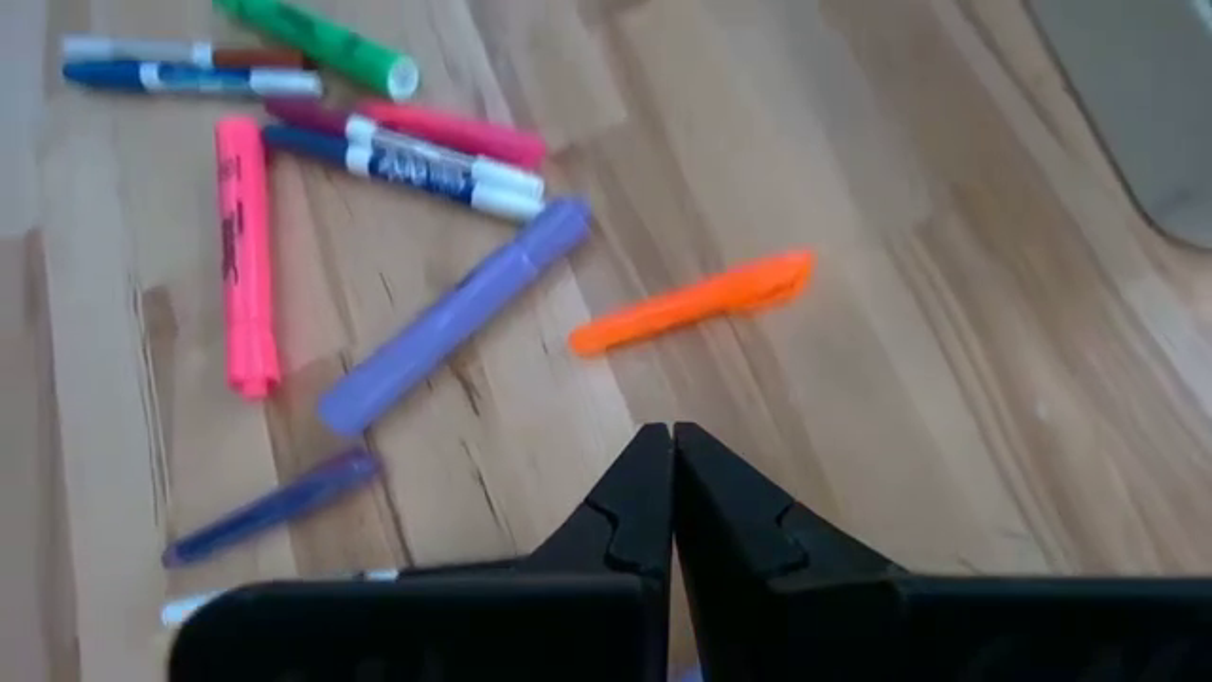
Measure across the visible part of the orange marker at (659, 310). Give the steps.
Physical span: about 8.6 cm
Edges: (571, 334), (811, 270)
Span in pixels = sqrt((811 - 571)^2 + (334 - 270)^2) = 248 px
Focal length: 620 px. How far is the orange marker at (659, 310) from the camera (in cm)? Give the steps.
Distance from the camera = focal length * physical span / span in pixels = 620 * 8.6 / 248 = 21.5 cm
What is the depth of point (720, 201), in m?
0.229
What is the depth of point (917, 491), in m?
0.192
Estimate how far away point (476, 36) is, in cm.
26.8
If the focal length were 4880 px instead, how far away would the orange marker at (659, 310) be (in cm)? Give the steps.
Distance from the camera = focal length * physical span / span in pixels = 4880 * 8.6 / 248 = 169.2 cm
